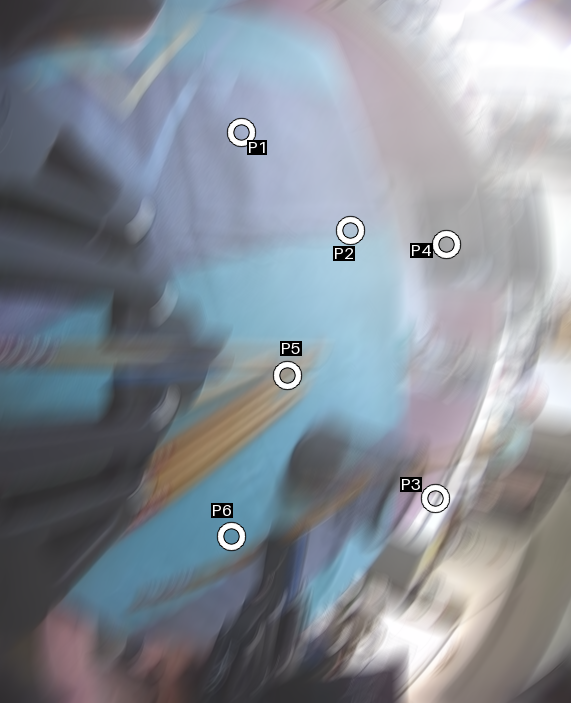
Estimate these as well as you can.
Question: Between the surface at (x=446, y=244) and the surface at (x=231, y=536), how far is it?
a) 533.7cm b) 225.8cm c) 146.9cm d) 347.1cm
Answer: b

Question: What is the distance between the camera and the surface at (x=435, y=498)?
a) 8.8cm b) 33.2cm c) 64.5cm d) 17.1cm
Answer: c

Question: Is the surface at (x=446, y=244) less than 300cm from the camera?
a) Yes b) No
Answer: a

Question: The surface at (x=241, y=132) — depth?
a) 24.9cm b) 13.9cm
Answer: b

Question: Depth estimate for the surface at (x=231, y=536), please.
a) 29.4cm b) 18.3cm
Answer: b

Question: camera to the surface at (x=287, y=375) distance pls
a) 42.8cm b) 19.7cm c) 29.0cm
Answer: b

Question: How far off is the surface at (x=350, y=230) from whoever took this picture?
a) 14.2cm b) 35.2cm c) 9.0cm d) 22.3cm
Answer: d

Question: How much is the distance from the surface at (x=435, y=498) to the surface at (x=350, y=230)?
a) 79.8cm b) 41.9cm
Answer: a

